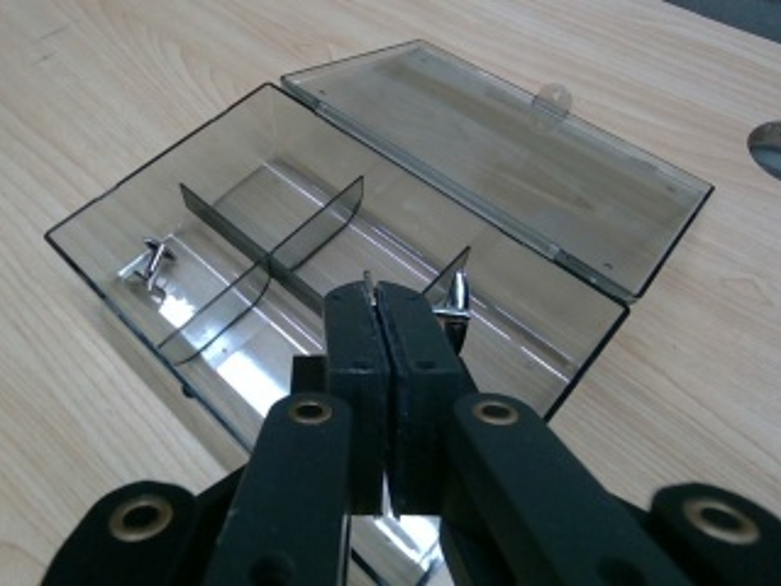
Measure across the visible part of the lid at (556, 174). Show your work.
Real size ≈ 20.2 cm
Opposite edges: (365, 53), (670, 246)
Size in the image = sqrt((670 - 365)^2 + (246 - 53)^2) = 361 px
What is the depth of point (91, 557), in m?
0.051
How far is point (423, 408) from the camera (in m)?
0.076
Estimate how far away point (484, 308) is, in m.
0.229
